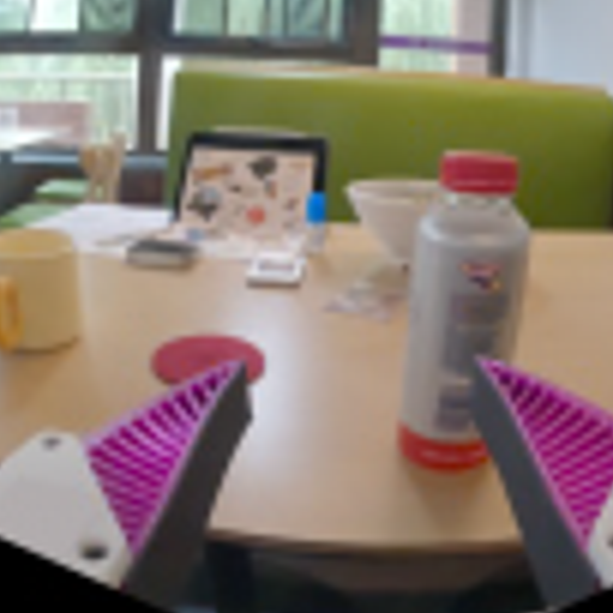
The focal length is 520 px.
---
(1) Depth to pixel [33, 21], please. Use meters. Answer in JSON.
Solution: {"answer_m": 2.54}
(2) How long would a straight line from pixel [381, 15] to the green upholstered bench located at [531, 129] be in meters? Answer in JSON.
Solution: {"answer_m": 1.87}
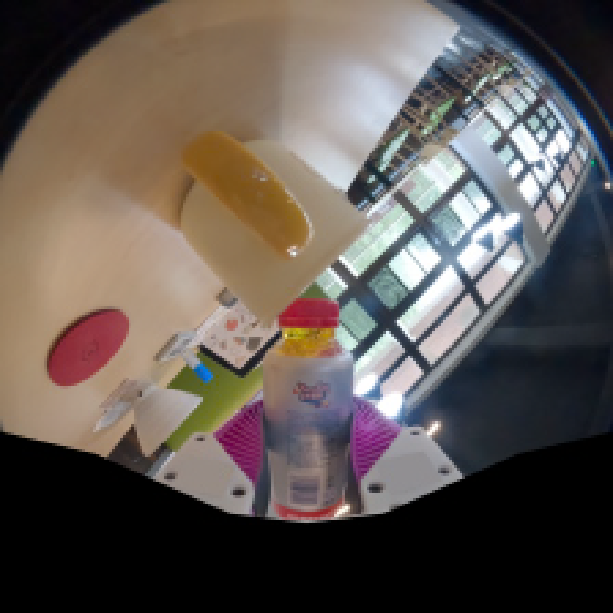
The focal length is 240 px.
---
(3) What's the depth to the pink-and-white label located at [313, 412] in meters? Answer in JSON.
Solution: {"answer_m": 0.10}
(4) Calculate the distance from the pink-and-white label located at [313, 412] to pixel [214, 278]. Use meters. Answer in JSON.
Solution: {"answer_m": 0.22}
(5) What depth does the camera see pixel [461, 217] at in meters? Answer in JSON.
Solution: {"answer_m": 2.70}
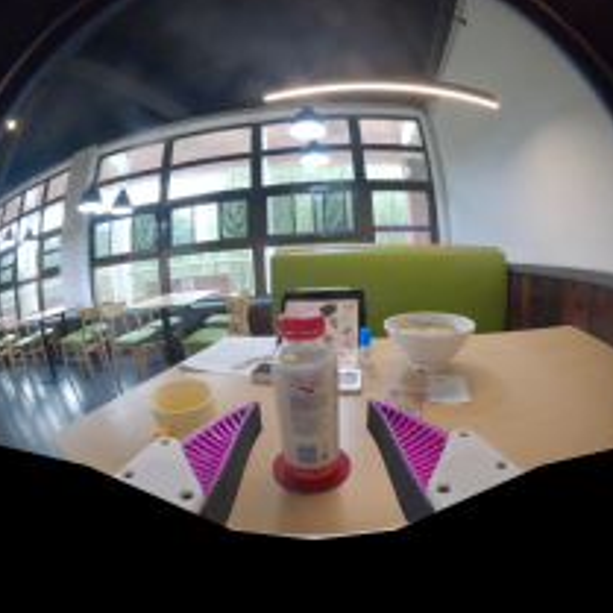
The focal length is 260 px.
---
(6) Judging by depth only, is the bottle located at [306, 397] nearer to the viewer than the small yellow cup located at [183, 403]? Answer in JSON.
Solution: {"answer": true}
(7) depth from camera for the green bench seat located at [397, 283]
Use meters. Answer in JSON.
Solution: {"answer_m": 1.22}
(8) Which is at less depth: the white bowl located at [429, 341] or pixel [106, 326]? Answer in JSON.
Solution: {"answer": "white bowl located at [429, 341]"}
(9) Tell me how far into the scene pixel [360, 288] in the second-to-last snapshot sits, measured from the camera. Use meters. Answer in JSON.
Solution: {"answer_m": 2.93}
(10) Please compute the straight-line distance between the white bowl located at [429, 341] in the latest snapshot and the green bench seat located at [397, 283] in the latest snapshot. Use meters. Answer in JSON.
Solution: {"answer_m": 0.86}
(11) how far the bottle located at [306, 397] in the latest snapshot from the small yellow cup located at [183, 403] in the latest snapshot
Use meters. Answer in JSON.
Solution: {"answer_m": 0.21}
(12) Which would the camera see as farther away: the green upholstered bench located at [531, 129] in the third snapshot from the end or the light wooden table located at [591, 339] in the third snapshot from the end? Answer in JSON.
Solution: {"answer": "green upholstered bench"}
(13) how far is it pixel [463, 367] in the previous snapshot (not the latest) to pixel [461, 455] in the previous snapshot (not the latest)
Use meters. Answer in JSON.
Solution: {"answer_m": 1.22}
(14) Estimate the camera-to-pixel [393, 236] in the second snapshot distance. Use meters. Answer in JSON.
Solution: {"answer_m": 2.85}
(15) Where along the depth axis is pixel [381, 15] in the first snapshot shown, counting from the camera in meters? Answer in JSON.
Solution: {"answer_m": 2.70}
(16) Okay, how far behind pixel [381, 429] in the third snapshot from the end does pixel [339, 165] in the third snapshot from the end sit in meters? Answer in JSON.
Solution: {"answer_m": 1.06}
